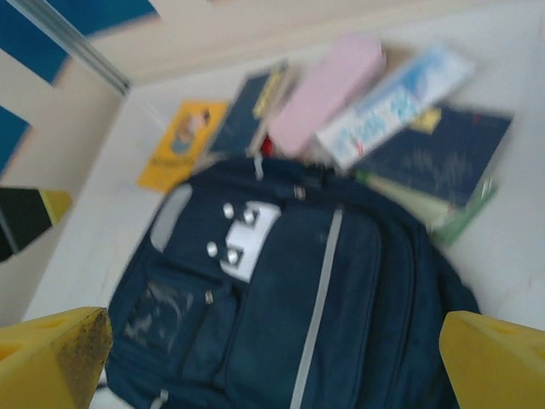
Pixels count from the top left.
**Question:** Would you disagree or agree that, from the camera's view, the navy book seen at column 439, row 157 is not on the gripper's right?
**Answer:** disagree

**Question:** Should the gripper head left in the camera's view if it wants to get sideways closer to the navy book?
**Answer:** no

